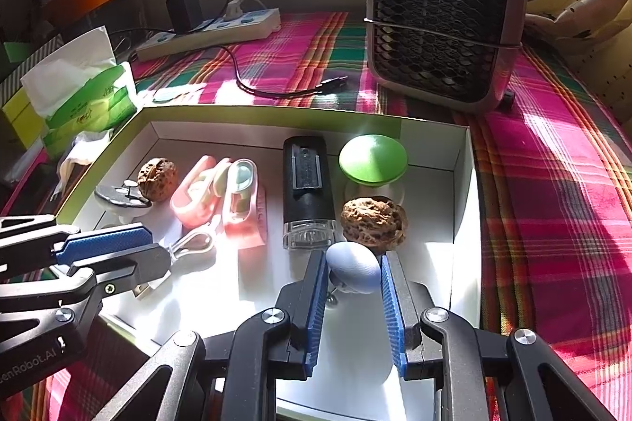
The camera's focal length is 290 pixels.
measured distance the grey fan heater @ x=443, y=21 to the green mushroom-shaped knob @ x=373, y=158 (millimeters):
113
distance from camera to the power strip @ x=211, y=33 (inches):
13
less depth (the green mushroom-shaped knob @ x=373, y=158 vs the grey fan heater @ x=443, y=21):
green mushroom-shaped knob
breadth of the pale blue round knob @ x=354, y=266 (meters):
0.02
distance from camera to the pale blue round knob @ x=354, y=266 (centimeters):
11
